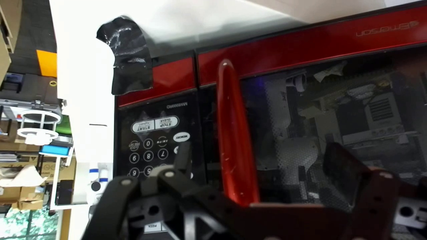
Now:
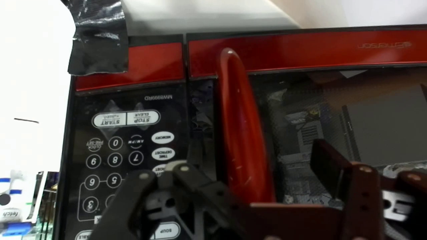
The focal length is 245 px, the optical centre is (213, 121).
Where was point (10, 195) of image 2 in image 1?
[100, 183]
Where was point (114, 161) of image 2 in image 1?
[148, 157]
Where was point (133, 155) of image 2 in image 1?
[161, 152]
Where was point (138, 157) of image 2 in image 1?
[164, 153]
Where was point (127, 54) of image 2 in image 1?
[151, 73]
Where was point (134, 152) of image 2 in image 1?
[161, 149]
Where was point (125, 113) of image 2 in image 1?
[153, 120]
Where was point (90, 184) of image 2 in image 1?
[133, 174]
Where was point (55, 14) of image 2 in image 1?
[100, 48]
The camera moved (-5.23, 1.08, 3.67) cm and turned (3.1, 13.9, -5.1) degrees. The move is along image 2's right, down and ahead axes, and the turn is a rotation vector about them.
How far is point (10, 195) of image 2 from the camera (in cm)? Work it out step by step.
In image 1: (100, 183)
Lens distortion: small
Corrected for the turn = (100, 183) rotated by (-3.1, -13.9, 5.1) degrees = (7, 194)
Parallax in x = 7 - 10 = -3 px, too small to triangulate
Depth: about 266.5 cm
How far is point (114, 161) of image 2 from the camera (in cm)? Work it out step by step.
In image 1: (148, 157)
Lens distortion: small
Corrected for the turn = (148, 157) rotated by (-3.1, -13.9, 5.1) degrees = (74, 166)
Parallax in x = 74 - 114 = -40 px
Pixels from centre = 74 - 213 = -139 px
Depth = (focal length * move right - pixels from centre * move ahead) / parallax = (245 * (-5.23) - (-139) * 3.67) / (-40) = (-1281.35 - (-510.13)) / (-40) = -771.22 / (-40) = 19.3 cm
